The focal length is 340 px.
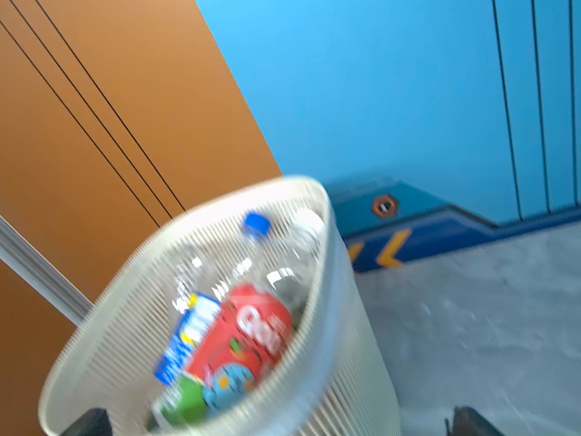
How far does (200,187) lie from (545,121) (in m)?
0.519

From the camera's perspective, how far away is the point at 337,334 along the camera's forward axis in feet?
0.821

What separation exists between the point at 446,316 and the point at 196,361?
1.279ft

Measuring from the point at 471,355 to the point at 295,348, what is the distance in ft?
1.179

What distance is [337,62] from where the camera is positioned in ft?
1.525

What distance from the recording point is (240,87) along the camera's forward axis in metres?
0.499

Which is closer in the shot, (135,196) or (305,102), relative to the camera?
(305,102)

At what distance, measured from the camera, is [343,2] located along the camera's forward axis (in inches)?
16.74

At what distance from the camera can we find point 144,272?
1.278 ft

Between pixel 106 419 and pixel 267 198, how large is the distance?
0.281m

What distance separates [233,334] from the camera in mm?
249

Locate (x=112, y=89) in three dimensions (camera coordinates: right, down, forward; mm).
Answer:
(-273, -182, 523)

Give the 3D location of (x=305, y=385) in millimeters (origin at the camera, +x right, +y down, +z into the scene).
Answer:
(9, 93, 203)

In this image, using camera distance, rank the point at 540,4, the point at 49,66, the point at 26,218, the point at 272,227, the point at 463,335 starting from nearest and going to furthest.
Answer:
the point at 272,227 < the point at 540,4 < the point at 463,335 < the point at 49,66 < the point at 26,218

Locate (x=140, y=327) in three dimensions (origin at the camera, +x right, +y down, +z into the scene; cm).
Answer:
(-16.7, 11.3, 37.2)

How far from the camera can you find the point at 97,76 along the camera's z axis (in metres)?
0.513

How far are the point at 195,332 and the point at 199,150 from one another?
1.114ft

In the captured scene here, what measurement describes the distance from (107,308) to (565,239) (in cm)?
61.3

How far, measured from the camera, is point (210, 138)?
549 mm

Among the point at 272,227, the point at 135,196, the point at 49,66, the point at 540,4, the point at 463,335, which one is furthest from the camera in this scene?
the point at 135,196

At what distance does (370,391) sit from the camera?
0.320 meters

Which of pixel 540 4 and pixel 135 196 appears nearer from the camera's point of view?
pixel 540 4

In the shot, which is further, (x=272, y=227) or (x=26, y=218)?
(x=26, y=218)
